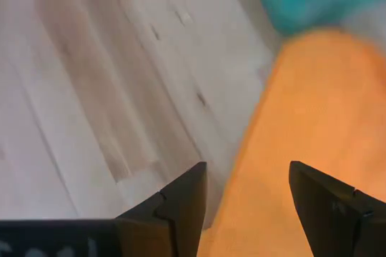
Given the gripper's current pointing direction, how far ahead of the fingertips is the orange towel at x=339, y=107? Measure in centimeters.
The orange towel at x=339, y=107: 8.9 centimeters.
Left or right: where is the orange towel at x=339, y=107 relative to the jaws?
Pretty sure it's right.
